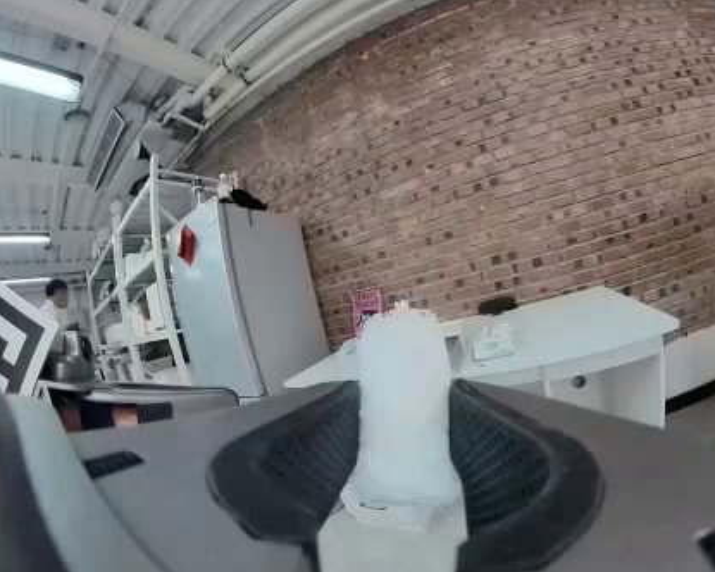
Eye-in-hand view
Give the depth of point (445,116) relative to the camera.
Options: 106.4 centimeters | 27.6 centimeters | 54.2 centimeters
106.4 centimeters
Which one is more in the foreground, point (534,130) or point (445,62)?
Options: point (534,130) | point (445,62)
point (534,130)
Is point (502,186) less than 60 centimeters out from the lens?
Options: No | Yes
No
